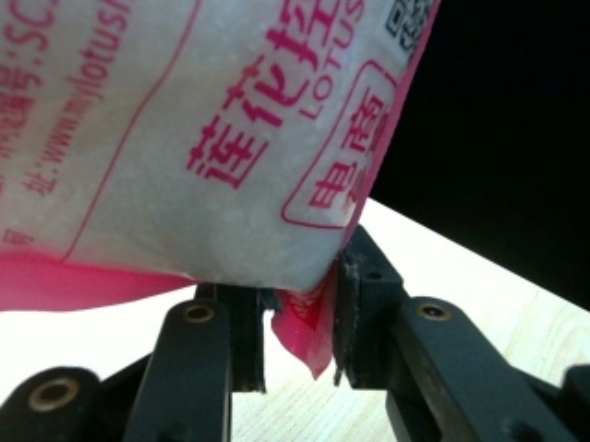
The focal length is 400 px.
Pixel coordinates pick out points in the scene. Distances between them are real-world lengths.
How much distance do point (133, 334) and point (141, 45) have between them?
13.9 centimetres

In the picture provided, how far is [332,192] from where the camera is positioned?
7.1 cm

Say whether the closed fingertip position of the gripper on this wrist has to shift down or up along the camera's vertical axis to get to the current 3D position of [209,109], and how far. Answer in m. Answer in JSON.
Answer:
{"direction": "up", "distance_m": 0.023}

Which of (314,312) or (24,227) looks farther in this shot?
(314,312)

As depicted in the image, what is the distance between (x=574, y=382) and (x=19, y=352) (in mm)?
160

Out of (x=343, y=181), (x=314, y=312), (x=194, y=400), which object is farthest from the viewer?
(x=314, y=312)

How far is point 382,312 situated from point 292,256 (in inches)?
0.80

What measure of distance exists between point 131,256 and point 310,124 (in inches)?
1.45

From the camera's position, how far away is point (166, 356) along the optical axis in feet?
0.19

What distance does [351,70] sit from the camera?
0.06m

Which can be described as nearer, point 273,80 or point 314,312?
point 273,80

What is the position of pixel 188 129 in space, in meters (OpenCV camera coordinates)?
(-0.015, -0.013, 0.056)

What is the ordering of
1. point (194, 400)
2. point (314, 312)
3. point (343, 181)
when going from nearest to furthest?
point (194, 400), point (343, 181), point (314, 312)

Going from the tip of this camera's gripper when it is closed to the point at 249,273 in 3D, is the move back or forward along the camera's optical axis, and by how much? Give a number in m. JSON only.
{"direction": "back", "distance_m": 0.041}

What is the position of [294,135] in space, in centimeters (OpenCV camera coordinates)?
(0.0, -1.3, 6.2)

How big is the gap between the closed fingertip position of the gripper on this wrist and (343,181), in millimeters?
46

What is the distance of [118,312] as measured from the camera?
0.545ft

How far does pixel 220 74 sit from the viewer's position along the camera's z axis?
0.05 meters

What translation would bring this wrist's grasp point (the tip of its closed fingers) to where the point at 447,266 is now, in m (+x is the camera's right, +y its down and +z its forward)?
(0.104, 0.023, 0.170)

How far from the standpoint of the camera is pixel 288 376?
0.16 meters

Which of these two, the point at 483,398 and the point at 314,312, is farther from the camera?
the point at 314,312

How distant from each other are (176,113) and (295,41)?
19 mm

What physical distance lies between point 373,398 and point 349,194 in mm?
124

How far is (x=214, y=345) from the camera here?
62mm

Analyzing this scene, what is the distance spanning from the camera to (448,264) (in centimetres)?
28.8

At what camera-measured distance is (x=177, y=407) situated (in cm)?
5.0

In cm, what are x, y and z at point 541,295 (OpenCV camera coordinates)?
(16.4, 5.0, 28.4)
